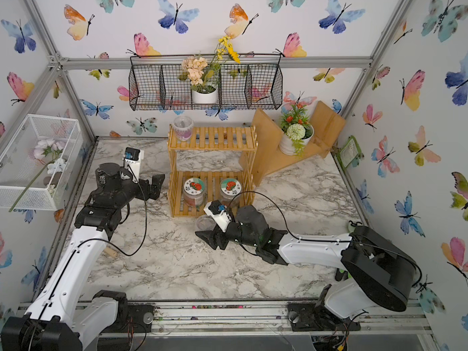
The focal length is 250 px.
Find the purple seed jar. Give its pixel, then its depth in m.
(183, 124), 0.807 m
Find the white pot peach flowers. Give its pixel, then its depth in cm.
(202, 74), 84.2 cm
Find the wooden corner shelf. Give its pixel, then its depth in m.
(265, 156), 0.955 m
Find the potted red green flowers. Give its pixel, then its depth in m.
(295, 124), 0.959 m
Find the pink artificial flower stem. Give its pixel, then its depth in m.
(48, 150), 0.759 m
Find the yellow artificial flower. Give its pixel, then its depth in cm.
(225, 43), 83.4 cm
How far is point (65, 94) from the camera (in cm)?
103.5
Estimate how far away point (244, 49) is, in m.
0.95
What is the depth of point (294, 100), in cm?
110.4
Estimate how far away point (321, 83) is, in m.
1.04
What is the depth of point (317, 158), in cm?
116.0
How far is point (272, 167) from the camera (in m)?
1.03
